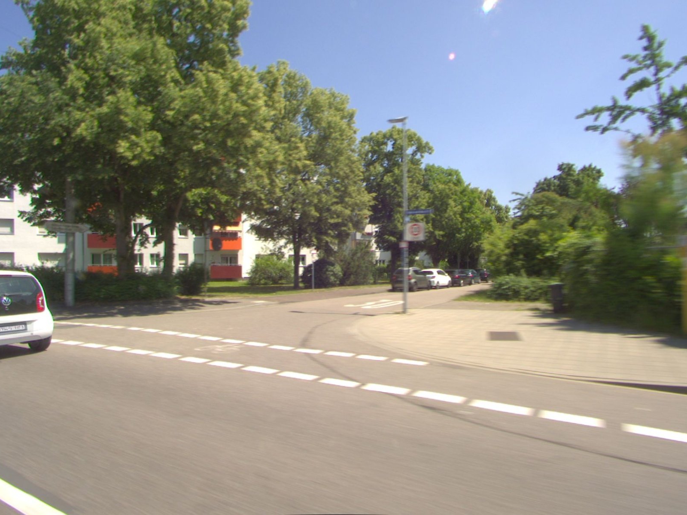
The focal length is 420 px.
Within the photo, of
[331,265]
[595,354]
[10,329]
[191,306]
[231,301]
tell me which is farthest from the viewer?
[331,265]

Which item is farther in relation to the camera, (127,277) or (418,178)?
(418,178)

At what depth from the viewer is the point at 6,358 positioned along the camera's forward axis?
6.88 m

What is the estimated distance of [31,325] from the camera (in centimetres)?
682

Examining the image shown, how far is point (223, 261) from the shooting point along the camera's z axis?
4170cm

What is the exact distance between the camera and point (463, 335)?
961 centimetres

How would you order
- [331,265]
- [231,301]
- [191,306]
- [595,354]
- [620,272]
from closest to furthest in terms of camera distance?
[595,354] < [620,272] < [191,306] < [231,301] < [331,265]

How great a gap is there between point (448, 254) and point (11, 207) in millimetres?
48942

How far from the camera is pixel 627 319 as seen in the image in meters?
9.95

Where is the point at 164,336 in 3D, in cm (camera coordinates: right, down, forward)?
(-404, 171, 939)

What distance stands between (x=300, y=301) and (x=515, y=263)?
34.9 feet

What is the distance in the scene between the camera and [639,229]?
983cm

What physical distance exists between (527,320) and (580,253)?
2447 mm

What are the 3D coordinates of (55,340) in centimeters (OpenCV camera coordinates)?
(-518, 144, 745)

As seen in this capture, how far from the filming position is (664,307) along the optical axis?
8952mm

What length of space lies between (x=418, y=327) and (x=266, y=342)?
4.20 meters

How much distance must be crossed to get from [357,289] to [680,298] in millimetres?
22034

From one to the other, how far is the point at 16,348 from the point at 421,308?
13.0 m

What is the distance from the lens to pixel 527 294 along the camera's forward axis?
1883 cm

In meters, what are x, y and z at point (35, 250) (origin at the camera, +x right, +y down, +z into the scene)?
(-25.87, -0.58, 34.97)

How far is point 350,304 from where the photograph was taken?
18.6m

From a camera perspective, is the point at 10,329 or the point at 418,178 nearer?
the point at 10,329

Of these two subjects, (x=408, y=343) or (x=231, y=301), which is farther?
(x=231, y=301)
